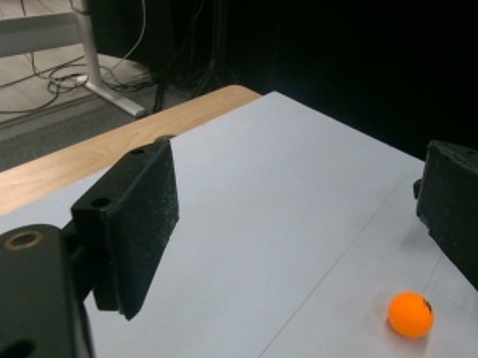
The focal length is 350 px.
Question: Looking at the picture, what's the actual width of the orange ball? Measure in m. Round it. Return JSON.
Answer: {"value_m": 0.04}

